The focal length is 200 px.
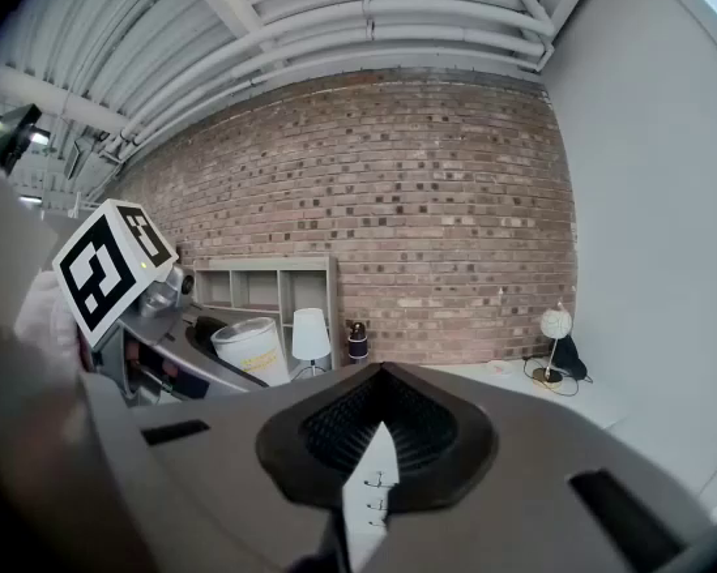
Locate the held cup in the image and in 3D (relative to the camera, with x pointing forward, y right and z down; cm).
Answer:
(252, 346), at (14.1, -8.0, 4.6)

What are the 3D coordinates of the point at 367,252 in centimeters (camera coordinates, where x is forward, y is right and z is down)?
(96.7, 4.4, -16.8)

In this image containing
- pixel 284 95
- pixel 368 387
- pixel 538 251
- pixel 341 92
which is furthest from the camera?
pixel 284 95

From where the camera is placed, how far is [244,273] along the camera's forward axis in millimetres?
1082

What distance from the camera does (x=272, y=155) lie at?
1.014 meters

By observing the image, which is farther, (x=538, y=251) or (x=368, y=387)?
(x=538, y=251)

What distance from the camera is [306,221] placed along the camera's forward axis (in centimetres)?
101.7

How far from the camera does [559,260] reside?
2.448 feet

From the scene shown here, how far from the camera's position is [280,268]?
3.033ft

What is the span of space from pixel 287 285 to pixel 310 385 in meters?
0.983

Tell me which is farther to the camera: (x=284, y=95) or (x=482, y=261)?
(x=284, y=95)

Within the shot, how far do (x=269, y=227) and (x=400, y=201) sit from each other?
2.429 feet

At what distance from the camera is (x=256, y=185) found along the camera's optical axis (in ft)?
3.475

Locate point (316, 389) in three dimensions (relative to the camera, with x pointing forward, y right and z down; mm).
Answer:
(81, -19, 44)

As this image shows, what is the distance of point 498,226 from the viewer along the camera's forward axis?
80.7 centimetres

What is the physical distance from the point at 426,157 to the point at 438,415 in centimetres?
108.6

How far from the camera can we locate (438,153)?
0.821m

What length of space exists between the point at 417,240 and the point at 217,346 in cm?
90.3
